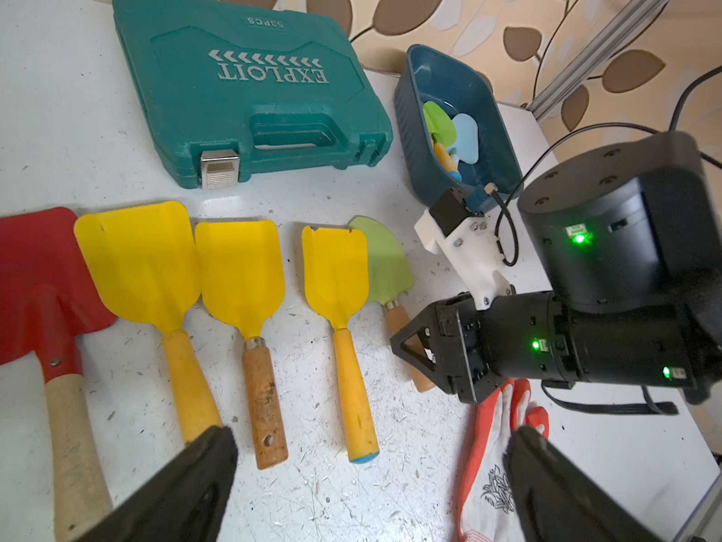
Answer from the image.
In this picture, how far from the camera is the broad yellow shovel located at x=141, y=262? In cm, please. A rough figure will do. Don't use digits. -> twenty-five centimetres
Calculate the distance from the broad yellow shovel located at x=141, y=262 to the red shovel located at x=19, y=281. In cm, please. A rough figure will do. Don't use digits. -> seven centimetres
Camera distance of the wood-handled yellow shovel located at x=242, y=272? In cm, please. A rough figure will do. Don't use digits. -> twenty-seven centimetres
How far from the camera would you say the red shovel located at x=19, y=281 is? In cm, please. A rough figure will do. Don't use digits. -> twenty-one centimetres
